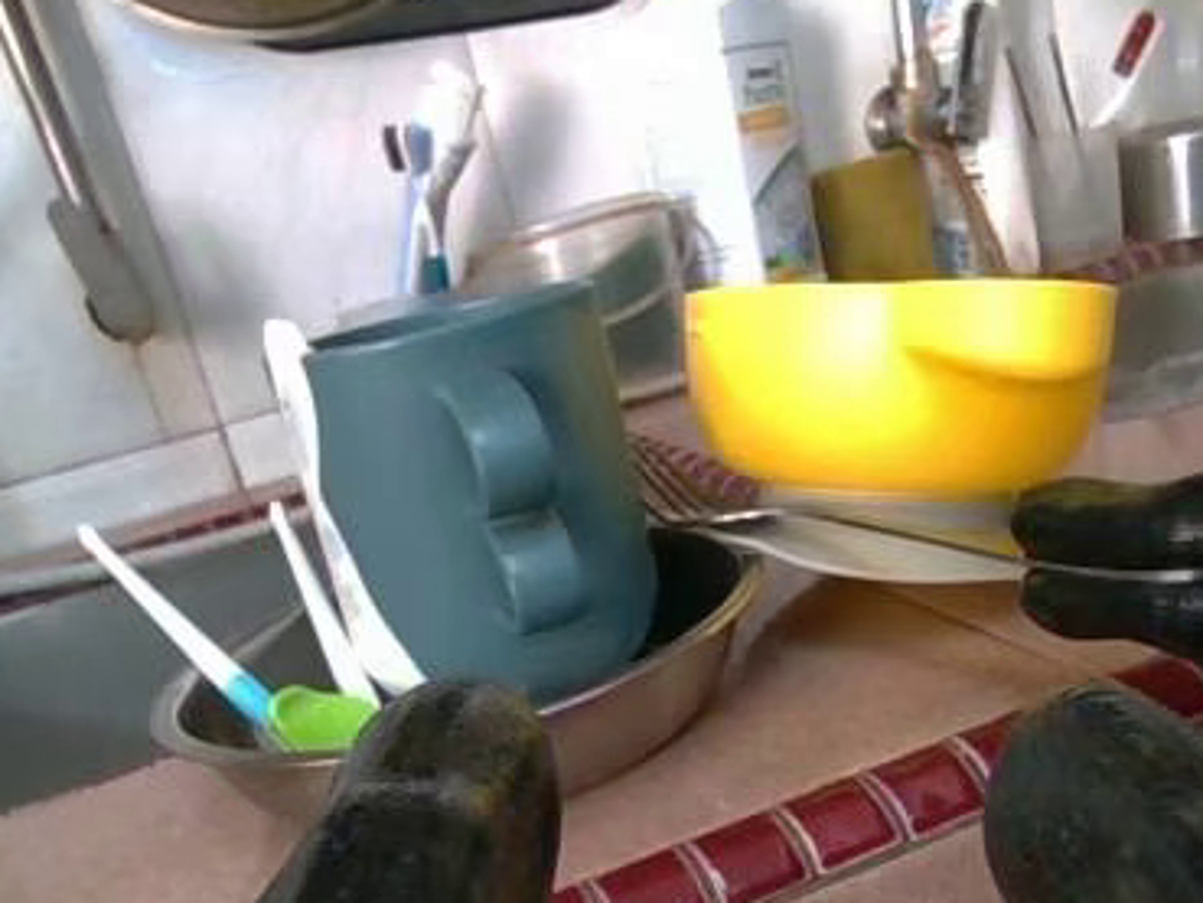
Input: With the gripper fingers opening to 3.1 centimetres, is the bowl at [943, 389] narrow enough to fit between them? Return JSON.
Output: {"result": false}
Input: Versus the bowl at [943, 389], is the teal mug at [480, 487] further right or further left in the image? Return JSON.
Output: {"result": "left"}
